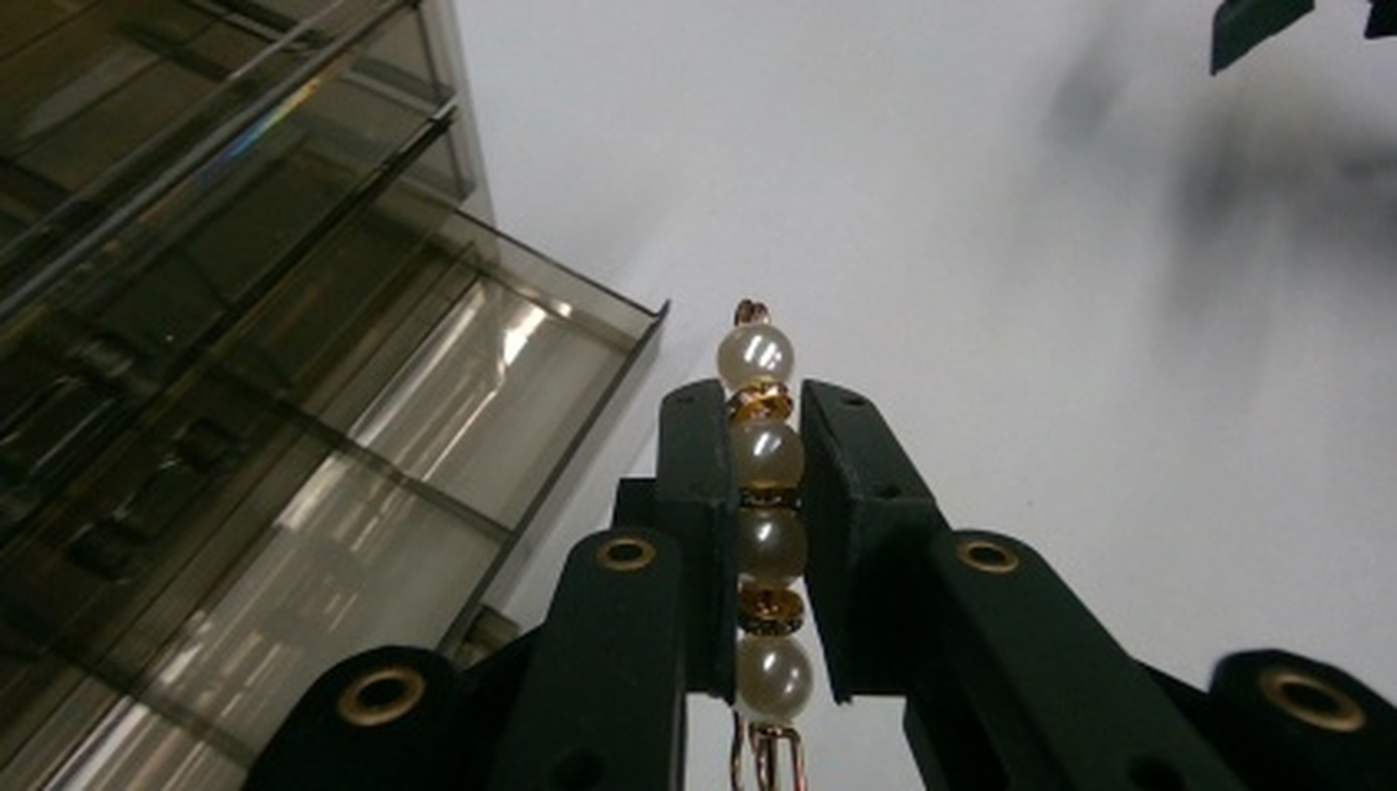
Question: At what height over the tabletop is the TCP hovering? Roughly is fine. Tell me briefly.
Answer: I'd estimate 10 centimetres.

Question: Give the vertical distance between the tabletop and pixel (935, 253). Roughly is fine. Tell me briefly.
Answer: It's 0 centimetres up.

